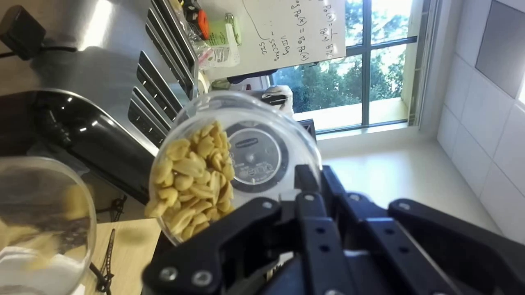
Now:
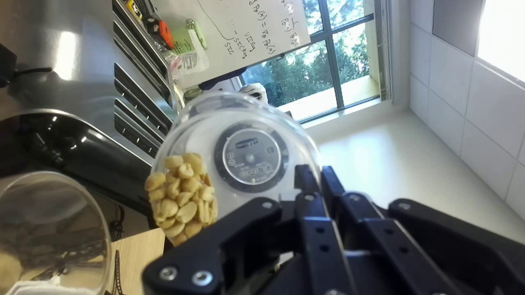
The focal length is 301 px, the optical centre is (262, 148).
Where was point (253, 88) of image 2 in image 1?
[280, 90]
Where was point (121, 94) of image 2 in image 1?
[142, 82]
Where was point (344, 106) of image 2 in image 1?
[369, 124]
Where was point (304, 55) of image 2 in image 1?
[338, 65]
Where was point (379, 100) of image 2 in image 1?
[405, 124]
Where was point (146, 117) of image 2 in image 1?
[162, 107]
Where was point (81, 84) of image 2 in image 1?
[103, 67]
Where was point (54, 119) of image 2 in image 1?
[69, 99]
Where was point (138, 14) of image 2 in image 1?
[180, 0]
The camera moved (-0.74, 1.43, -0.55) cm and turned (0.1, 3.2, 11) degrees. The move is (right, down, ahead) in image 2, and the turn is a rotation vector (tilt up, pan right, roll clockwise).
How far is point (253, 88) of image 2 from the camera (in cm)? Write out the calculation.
Match in image 1: (280, 90)
Lens distortion: small
Corrected for the turn = (280, 90) rotated by (-0.1, -3.2, -11) degrees = (252, 90)
Shift in y = 90 − 88 = 2 px, too small to triangulate
Depth by eye ≈ 337.9 cm
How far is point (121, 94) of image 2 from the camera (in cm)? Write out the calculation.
Match in image 1: (142, 82)
Lens distortion: small
Corrected for the turn = (142, 82) rotated by (-0.1, -3.2, -11) degrees = (111, 107)
Shift in y = 107 − 94 = 13 px
Pixels from centre = 107 − 148 = -41 px
Depth = (focal length × move down − pixels from centre × move ahead) ÷ shift = (301 × 1.43 − (-41) × (-0.55)) ÷ 13 = (430.43 − 22.55) ÷ 13 = 407.88 ÷ 13 = 31.4 cm
